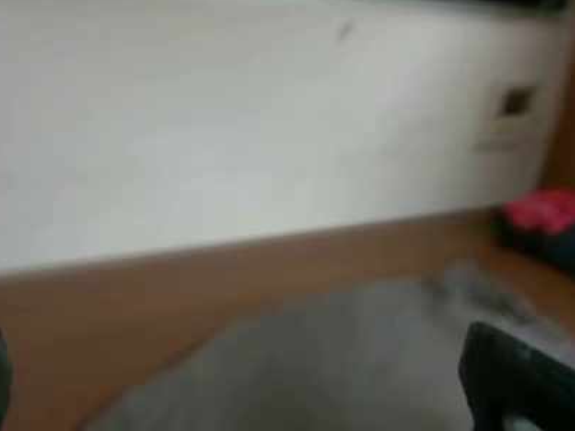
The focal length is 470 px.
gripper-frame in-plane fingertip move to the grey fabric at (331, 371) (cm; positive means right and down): 9.5, 31.0
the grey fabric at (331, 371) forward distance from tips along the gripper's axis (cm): 27.4
